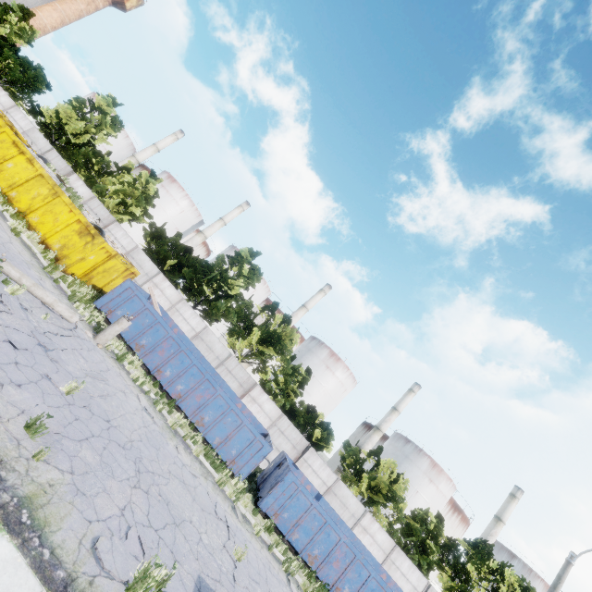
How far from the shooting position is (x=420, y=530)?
2508 cm

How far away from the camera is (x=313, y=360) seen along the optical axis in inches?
2094

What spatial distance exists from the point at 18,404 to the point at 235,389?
16304 mm

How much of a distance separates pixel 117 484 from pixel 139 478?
101cm

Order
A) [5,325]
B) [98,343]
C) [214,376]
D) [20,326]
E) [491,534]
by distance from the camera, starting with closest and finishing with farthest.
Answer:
[5,325] < [20,326] < [98,343] < [214,376] < [491,534]

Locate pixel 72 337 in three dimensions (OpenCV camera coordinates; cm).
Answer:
(-803, 148, 1064)

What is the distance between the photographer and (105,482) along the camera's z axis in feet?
21.6

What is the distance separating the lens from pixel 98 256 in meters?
16.6

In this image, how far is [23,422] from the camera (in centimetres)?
584

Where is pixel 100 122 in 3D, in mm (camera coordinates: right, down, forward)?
(-19415, -17212, 29375)

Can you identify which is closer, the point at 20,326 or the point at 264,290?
the point at 20,326

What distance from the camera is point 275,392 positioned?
30.7m

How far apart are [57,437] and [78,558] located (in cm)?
248

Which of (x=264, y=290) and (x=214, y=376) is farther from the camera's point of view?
(x=264, y=290)

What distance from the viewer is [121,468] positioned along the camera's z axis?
746 cm

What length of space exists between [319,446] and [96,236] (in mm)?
21416

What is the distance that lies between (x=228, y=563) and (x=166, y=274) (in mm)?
22390

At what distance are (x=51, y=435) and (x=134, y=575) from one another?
126 inches

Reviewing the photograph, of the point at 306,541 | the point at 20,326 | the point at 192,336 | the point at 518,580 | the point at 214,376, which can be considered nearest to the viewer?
the point at 20,326

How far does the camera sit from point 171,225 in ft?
195

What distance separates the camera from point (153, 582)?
520 centimetres

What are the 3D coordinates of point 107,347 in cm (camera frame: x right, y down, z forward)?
(-814, 222, 1280)

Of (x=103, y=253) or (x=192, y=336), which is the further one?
(x=192, y=336)
